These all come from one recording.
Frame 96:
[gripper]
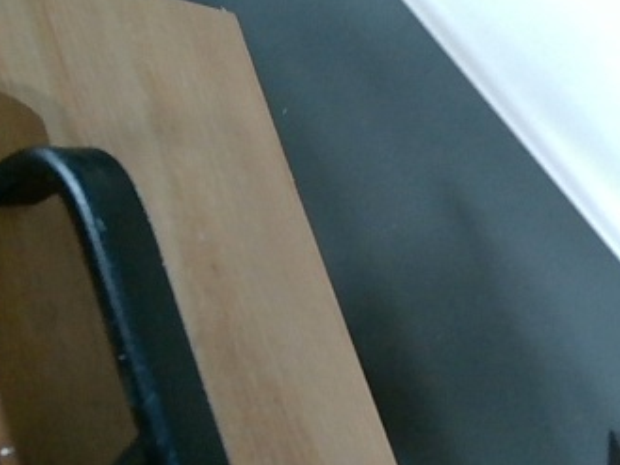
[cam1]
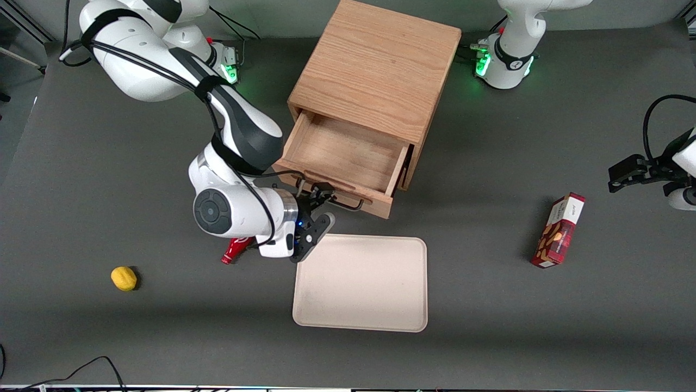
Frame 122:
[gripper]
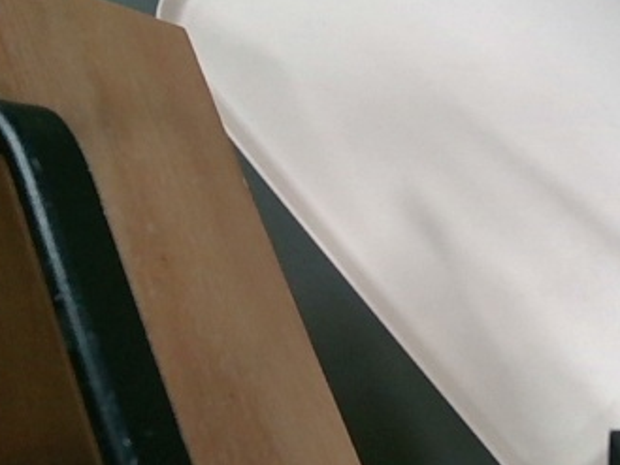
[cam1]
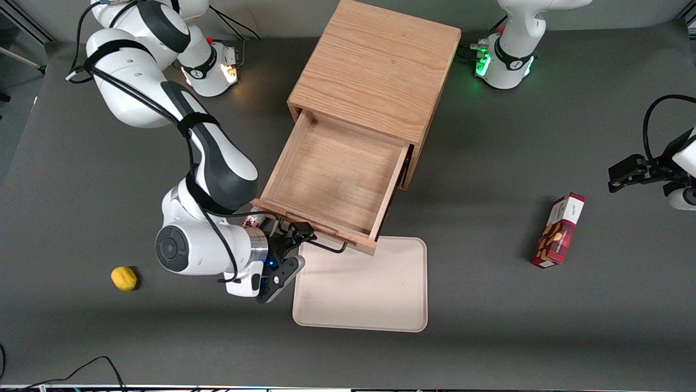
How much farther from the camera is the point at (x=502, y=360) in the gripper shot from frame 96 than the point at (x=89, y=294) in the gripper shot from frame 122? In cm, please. 25.6
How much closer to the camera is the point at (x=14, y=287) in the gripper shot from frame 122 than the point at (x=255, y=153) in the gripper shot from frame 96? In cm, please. 10.2
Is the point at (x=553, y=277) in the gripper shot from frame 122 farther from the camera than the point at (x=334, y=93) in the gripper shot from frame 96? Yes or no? no
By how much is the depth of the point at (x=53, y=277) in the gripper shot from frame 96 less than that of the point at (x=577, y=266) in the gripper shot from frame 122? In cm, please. 15.8
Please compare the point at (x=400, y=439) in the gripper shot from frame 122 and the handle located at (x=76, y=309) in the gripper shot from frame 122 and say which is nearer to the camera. handle located at (x=76, y=309) in the gripper shot from frame 122
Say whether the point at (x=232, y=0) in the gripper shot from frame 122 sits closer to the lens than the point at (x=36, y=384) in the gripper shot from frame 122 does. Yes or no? no
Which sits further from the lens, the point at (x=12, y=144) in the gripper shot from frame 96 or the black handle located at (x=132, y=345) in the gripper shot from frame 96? point at (x=12, y=144) in the gripper shot from frame 96
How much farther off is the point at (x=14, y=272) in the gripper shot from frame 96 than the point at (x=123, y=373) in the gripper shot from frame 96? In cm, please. 4.3
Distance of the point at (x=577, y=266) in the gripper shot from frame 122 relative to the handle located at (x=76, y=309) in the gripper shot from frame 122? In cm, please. 26.7
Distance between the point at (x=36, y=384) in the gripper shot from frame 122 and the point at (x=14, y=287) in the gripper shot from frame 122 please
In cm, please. 2.3
